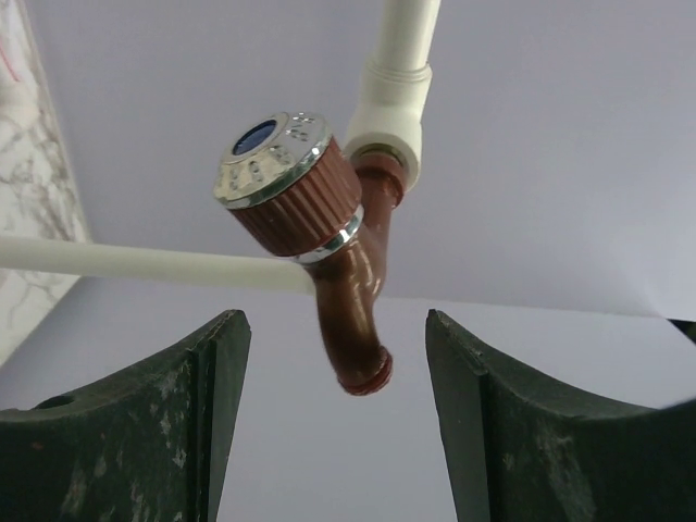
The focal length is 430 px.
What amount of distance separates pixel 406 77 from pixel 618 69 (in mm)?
445

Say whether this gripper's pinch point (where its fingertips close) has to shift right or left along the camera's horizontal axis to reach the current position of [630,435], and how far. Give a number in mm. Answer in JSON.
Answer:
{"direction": "right", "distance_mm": 34}

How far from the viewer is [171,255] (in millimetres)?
317

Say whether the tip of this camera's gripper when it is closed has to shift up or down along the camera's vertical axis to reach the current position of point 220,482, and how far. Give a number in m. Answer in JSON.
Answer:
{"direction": "down", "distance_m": 0.041}

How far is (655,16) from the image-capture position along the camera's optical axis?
457 millimetres

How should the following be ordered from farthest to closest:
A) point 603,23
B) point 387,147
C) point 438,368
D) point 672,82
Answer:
point 672,82, point 603,23, point 387,147, point 438,368

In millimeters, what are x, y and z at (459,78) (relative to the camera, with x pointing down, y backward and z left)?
(-221, -506, -129)

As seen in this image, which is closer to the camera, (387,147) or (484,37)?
(387,147)

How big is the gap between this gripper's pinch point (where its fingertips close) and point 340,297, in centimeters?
1.6

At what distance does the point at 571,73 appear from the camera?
497 millimetres

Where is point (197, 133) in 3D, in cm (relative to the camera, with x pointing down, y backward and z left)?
(-17.0, -55.0, 20.0)

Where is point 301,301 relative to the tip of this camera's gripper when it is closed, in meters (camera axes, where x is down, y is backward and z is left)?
(0.039, -0.521, 0.072)

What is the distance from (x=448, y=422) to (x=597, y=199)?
1.943 ft

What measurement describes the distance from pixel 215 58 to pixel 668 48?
20.43 inches

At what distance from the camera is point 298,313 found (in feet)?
2.126

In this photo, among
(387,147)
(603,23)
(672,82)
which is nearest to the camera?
(387,147)

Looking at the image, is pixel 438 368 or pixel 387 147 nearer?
pixel 438 368

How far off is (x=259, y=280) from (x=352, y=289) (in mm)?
190

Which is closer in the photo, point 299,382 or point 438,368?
point 438,368

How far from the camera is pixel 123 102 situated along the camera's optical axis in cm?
52.8

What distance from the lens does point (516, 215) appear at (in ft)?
2.006

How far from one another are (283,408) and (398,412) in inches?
5.54

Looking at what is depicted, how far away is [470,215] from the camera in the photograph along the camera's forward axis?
0.613 meters

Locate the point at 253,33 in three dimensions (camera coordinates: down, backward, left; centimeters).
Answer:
(-26.4, -48.3, 11.1)

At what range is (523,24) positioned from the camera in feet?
1.532

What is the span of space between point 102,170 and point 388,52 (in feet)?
1.763

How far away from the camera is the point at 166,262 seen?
1.021 ft
